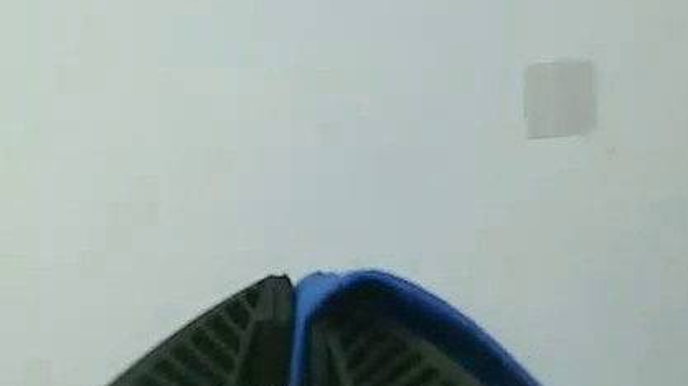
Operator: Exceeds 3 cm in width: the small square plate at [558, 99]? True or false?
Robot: true
